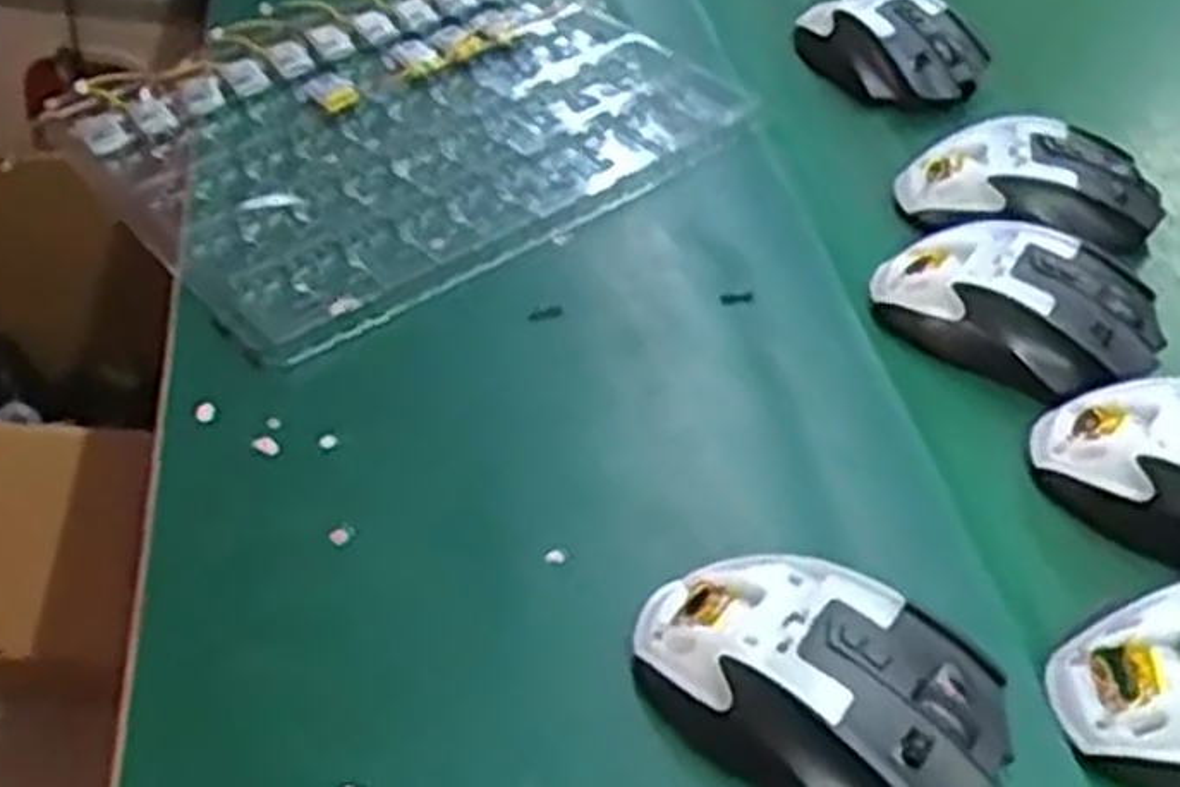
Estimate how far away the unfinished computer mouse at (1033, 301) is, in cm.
57.9
